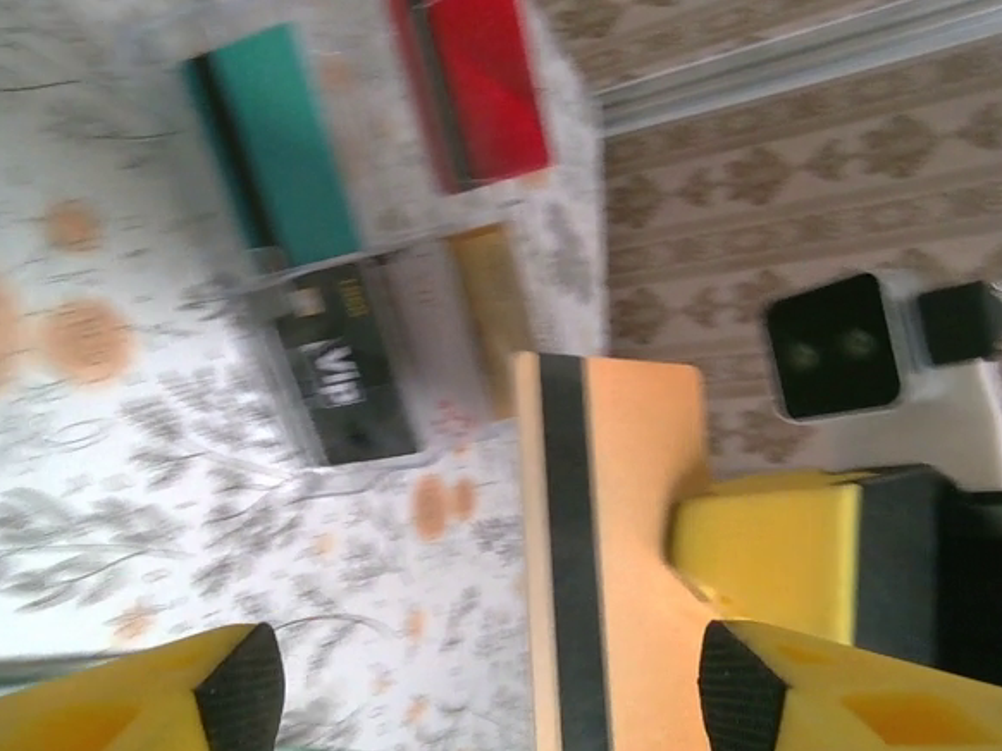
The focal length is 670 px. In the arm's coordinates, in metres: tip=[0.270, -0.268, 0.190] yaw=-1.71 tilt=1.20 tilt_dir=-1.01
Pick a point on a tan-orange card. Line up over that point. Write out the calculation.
Tan-orange card: pixel (610, 581)
Spot straight below the gripper: left of the image
Error right in the image ≈ 0.046 m
Error up in the image ≈ 0.008 m
Image right, in the arm's axes = (cos(yaw), sin(yaw)) = (cos(-1.71), sin(-1.71)) = (-0.139, -0.990)
Image up, in the arm's axes = (-sin(yaw), cos(yaw)) = (0.990, -0.139)
Move = error right * image right + error up * image up = 0.046 * (-0.139, -0.990) + 0.008 * (0.990, -0.139) = (0.002, -0.047) m
Goal = tip + move = (0.270, -0.268) + (0.002, -0.047) = (0.272, -0.315) m
Distance to move = sqrt(0.002^2 + (-0.047)^2) = 0.047 m
Lined up to begin with (within 0.02 m)? 0.047 >= 0.02, so no
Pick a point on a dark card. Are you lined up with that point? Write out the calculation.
Dark card: pixel (343, 362)
Spot straight below the gripper: left of the image
Error right in the image ≈ 0.131 m
Error up in the image ≈ 0.089 m
Image right, in the arm's axes = (cos(yaw), sin(yaw)) = (cos(-1.71), sin(-1.71)) = (-0.139, -0.990)
Image up, in the arm's axes = (-sin(yaw), cos(yaw)) = (0.990, -0.139)
Move = error right * image right + error up * image up = 0.131 * (-0.139, -0.990) + 0.089 * (0.990, -0.139) = (0.070, -0.142) m
Goal = tip + move = (0.270, -0.268) + (0.070, -0.142) = (0.340, -0.410) m
Distance to move = sqrt(0.070^2 + (-0.142)^2) = 0.158 m
Lined up (within 0.02 m)? 0.158 >= 0.02, so no
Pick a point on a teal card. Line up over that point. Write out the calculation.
Teal card: pixel (284, 148)
Spot straight below the gripper: left of the image
Error right in the image ≈ 0.087 m
Error up in the image ≈ 0.165 m
Image right, in the arm's axes = (cos(yaw), sin(yaw)) = (cos(-1.71), sin(-1.71)) = (-0.139, -0.990)
Image up, in the arm's axes = (-sin(yaw), cos(yaw)) = (0.990, -0.139)
Move = error right * image right + error up * image up = 0.087 * (-0.139, -0.990) + 0.165 * (0.990, -0.139) = (0.151, -0.109) m
Goal = tip + move = (0.270, -0.268) + (0.151, -0.109) = (0.421, -0.377) m
Distance to move = sqrt(0.151^2 + (-0.109)^2) = 0.186 m
Lined up to begin with (within 0.02 m)? 0.186 >= 0.02, so no
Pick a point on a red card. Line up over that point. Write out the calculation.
Red card: pixel (488, 81)
Spot straight below the gripper: left of the image
Error right in the image ≈ 0.138 m
Error up in the image ≈ 0.205 m
Image right, in the arm's axes = (cos(yaw), sin(yaw)) = (cos(-1.71), sin(-1.71)) = (-0.139, -0.990)
Image up, in the arm's axes = (-sin(yaw), cos(yaw)) = (0.990, -0.139)
Move = error right * image right + error up * image up = 0.138 * (-0.139, -0.990) + 0.205 * (0.990, -0.139) = (0.184, -0.165) m
Goal = tip + move = (0.270, -0.268) + (0.184, -0.165) = (0.454, -0.433) m
Distance to move = sqrt(0.184^2 + (-0.165)^2) = 0.247 m
Lined up to begin with (within 0.02 m)? 0.247 >= 0.02, so no
